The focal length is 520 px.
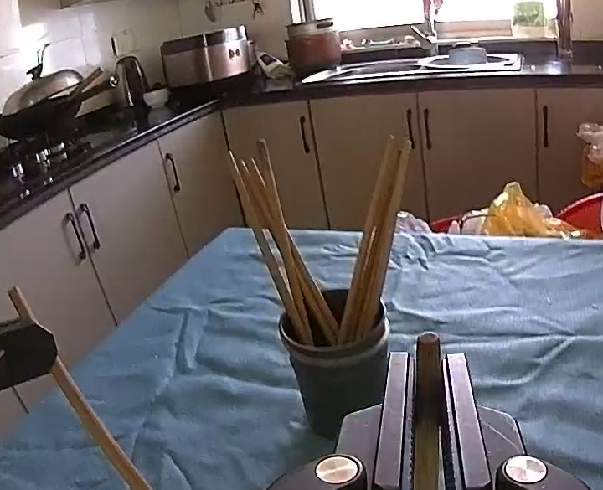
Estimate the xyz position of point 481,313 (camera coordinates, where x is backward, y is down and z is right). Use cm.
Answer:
(-51.0, 7.3, 18.5)

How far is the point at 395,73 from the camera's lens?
5.276 feet

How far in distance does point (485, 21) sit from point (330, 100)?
817 millimetres

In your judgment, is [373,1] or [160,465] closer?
[160,465]

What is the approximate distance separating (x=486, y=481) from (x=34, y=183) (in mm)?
1362

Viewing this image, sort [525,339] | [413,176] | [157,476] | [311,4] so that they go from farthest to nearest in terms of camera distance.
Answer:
[311,4] → [413,176] → [525,339] → [157,476]

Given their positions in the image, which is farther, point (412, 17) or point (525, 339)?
point (412, 17)

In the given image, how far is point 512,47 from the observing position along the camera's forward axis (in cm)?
177.7

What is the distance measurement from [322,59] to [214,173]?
0.63 m

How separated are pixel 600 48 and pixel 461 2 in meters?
0.61

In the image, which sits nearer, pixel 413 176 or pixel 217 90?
pixel 413 176

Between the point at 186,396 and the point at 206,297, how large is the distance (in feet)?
0.60

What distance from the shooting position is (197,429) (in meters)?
0.44

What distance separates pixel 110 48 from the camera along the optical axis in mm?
1971

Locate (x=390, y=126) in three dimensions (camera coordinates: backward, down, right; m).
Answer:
(-1.596, -0.378, 0.278)

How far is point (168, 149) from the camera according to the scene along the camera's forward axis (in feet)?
5.22

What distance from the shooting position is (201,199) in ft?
5.80

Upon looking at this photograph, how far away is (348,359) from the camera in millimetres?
355

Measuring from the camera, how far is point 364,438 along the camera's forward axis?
91 mm

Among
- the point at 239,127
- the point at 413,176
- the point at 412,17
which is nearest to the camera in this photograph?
the point at 413,176

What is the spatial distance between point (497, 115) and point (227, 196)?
100.9 centimetres

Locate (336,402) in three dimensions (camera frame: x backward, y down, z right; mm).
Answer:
(-377, 119, 23)

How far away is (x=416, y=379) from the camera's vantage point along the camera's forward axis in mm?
112
